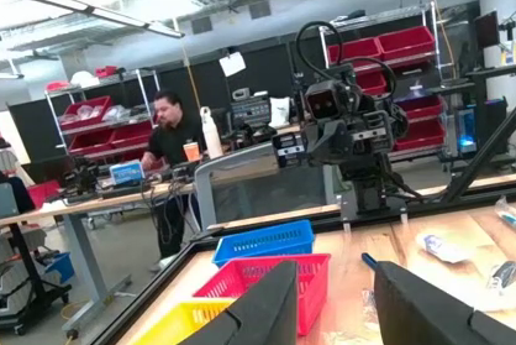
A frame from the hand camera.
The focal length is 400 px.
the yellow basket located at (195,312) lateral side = left
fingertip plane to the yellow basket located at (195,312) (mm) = 301
